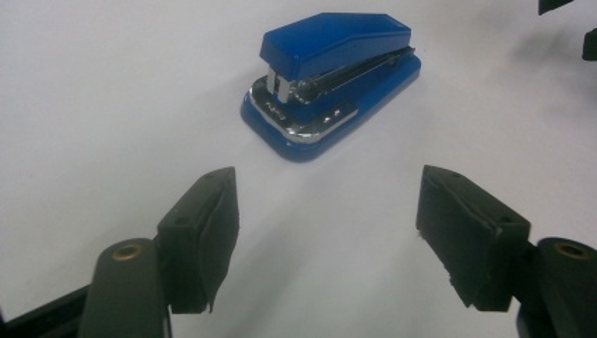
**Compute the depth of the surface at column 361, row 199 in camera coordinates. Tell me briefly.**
Around 16.3 cm.

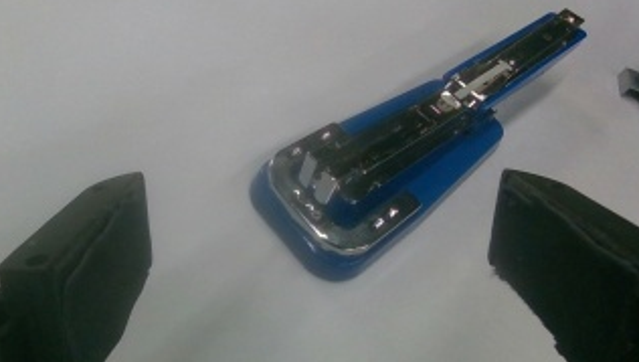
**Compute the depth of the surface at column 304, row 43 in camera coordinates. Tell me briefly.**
Around 25.5 cm.

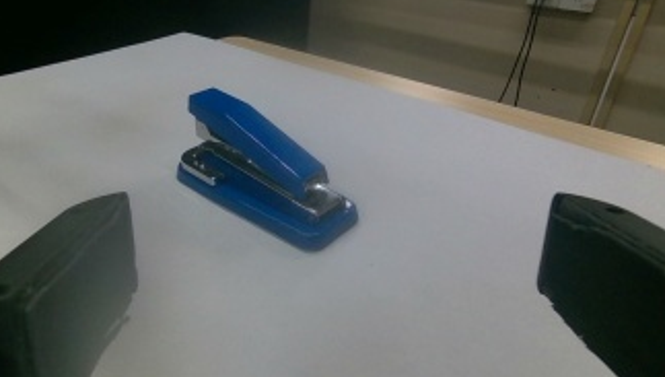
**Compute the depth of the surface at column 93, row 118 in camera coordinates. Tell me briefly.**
Around 39.7 cm.

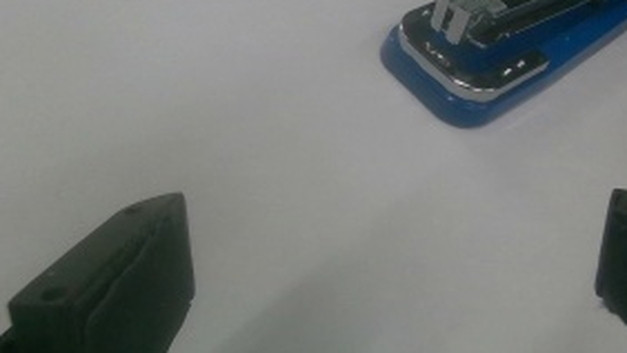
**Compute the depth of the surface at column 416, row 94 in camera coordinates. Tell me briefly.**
Around 19.7 cm.

